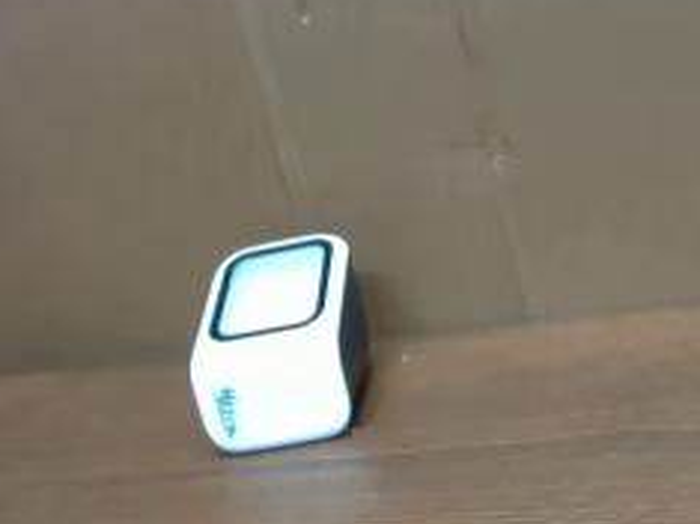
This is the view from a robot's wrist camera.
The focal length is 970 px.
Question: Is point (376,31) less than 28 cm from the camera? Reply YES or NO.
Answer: NO

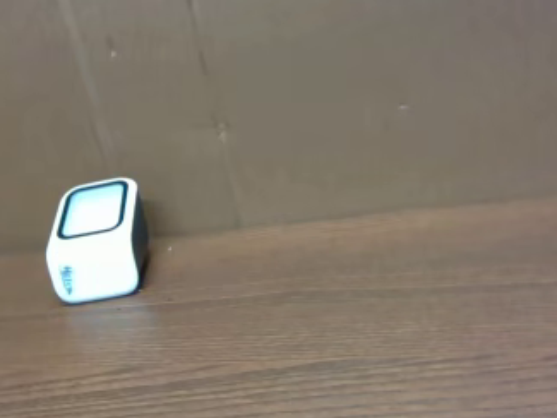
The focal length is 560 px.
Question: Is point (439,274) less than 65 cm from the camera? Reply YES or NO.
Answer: YES

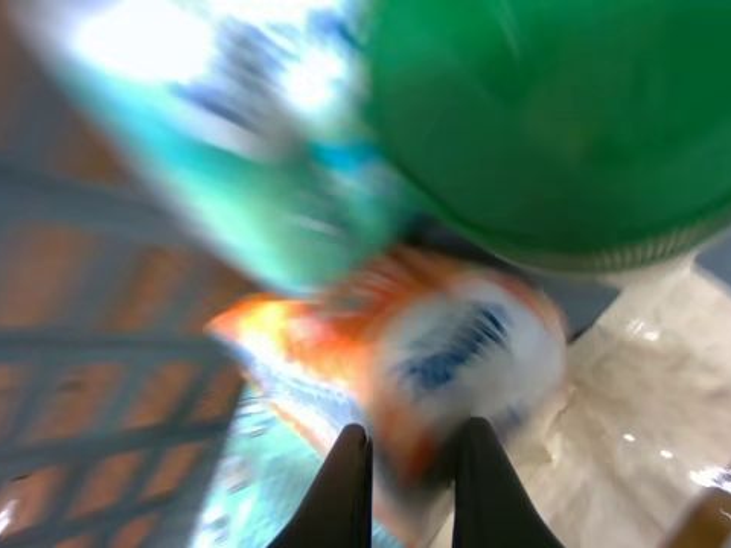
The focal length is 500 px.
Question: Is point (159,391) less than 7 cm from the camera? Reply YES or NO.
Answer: NO

